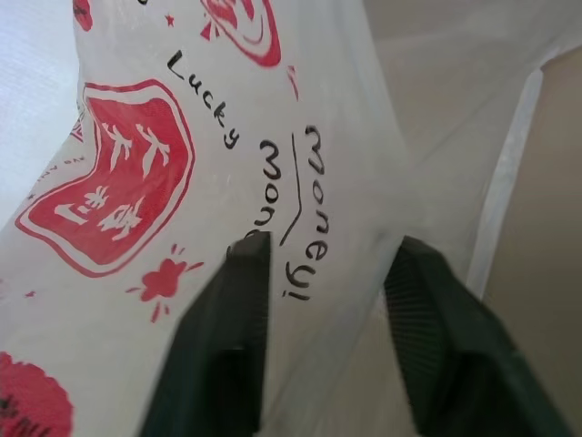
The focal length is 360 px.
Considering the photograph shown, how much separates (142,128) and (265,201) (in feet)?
0.235

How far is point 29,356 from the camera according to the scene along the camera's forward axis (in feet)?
0.388

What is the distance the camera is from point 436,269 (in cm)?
7.4

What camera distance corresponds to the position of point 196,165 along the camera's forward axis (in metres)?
0.139

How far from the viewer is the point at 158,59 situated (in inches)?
5.55

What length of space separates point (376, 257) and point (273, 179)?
4.6cm

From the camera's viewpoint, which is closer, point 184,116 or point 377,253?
point 377,253

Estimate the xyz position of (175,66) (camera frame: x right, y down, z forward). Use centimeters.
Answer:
(-4.6, -6.0, 13.9)

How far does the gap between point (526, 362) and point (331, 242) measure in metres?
0.051

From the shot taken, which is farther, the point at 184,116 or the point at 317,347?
the point at 184,116

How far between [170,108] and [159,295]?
2.89 inches

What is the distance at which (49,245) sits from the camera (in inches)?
5.80

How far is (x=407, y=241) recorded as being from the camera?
8.6 cm

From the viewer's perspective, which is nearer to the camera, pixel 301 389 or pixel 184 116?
pixel 301 389

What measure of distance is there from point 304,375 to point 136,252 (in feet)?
0.286

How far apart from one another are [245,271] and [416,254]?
3.7 cm

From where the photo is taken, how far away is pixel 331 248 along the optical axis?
0.097 m

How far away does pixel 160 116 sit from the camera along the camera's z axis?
0.146 metres

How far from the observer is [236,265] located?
75 mm

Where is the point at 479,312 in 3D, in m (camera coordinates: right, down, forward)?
(0.035, 0.017, 0.066)

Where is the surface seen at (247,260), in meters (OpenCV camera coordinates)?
(-0.009, 0.009, 0.077)
